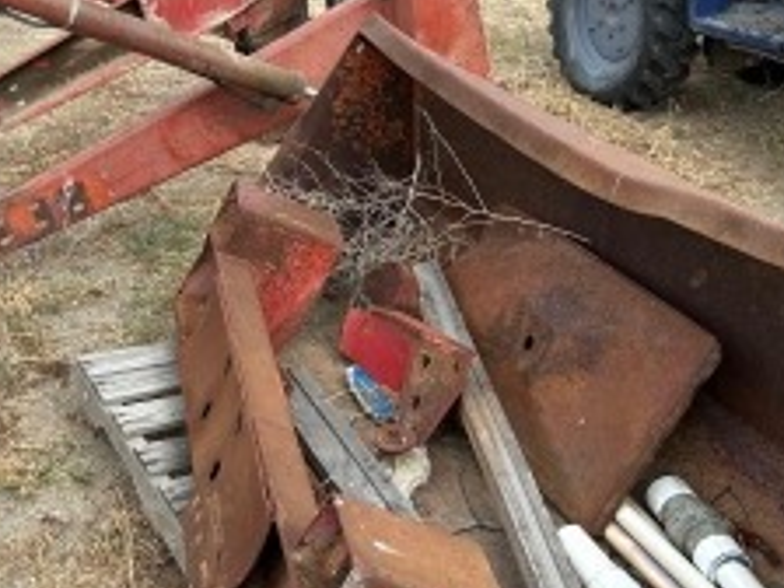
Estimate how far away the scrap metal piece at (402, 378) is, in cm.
311.5
